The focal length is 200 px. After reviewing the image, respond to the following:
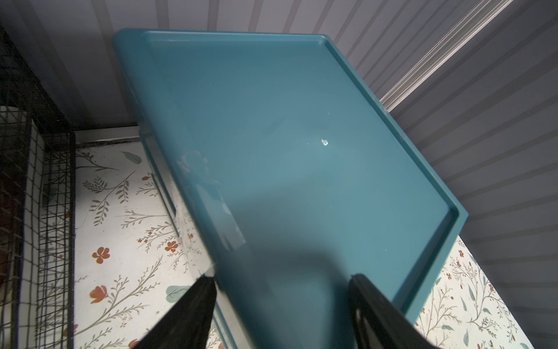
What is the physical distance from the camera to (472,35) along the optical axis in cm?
45.4

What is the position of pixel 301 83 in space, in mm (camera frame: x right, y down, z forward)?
(18, -64, 146)

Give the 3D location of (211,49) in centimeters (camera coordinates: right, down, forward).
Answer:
(-4.1, -7.3, 12.2)

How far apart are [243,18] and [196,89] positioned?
0.726 feet

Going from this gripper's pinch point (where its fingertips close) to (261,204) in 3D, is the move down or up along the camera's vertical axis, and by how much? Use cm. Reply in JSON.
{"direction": "up", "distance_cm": 3.7}

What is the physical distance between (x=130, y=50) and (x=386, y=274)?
0.169 m

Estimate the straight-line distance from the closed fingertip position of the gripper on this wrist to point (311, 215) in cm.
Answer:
3.5

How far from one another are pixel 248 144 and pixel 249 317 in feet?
0.234

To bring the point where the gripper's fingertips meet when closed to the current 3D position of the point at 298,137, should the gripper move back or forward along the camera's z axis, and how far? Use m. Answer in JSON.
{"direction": "forward", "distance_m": 0.025}

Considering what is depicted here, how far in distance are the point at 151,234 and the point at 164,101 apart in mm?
231

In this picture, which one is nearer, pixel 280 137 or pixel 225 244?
pixel 225 244

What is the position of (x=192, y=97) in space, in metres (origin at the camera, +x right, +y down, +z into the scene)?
(-0.044, -0.037, 0.102)

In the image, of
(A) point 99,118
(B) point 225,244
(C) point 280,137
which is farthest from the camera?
(A) point 99,118

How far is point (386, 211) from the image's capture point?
4.88 inches

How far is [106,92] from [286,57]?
10.78 inches

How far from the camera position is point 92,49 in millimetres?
224

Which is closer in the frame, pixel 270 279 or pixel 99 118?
pixel 270 279

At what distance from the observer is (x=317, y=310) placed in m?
0.081

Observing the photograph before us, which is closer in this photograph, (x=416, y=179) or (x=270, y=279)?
(x=270, y=279)

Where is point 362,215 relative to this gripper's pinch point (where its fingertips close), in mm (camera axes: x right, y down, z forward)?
(49, -28, 19)

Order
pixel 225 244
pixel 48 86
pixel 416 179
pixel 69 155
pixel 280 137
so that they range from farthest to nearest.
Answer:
pixel 69 155
pixel 48 86
pixel 416 179
pixel 280 137
pixel 225 244

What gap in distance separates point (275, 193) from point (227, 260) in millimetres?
37

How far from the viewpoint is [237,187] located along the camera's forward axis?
9.1cm

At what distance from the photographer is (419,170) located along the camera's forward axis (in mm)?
159

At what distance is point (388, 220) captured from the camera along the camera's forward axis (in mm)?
121

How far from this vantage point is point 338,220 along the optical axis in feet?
0.346

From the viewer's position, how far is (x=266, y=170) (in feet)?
0.334
